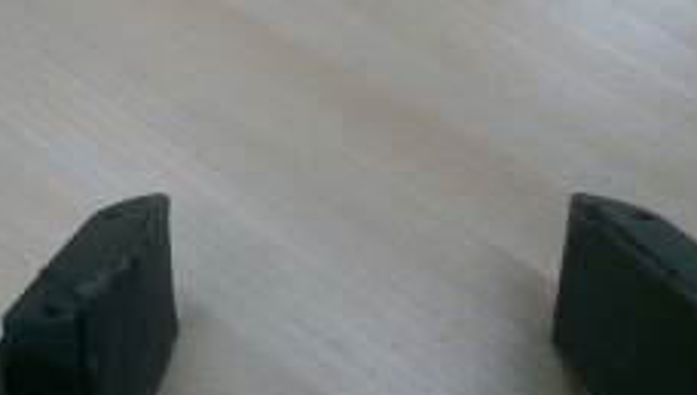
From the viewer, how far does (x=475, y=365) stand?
0.353 ft

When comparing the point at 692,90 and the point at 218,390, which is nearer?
the point at 218,390

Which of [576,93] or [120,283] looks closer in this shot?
[120,283]

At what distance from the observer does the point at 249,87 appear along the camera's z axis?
0.133 meters

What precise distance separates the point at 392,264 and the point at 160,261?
0.045 meters

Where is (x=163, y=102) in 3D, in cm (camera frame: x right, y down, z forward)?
(-3.7, -1.9, 13.0)

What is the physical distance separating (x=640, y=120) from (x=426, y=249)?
52 mm

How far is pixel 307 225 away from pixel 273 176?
0.47 inches

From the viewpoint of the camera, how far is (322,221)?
0.390 ft

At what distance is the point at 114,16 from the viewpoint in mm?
141

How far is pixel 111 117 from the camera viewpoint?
0.128m

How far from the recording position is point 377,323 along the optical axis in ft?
0.362

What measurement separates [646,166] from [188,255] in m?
0.086

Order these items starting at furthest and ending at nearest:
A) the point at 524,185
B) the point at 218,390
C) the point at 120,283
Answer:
1. the point at 524,185
2. the point at 218,390
3. the point at 120,283

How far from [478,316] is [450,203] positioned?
2.2 cm

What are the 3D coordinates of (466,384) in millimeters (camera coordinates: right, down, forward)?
(18, 29, 106)

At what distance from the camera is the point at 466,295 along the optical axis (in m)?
0.114

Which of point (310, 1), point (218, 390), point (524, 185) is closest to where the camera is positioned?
point (218, 390)

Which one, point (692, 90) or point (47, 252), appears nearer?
point (47, 252)

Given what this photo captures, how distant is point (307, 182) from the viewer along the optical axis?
0.123m

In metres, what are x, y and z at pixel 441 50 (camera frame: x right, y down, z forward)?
(0.019, -0.031, 0.141)

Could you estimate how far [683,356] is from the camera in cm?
6.9
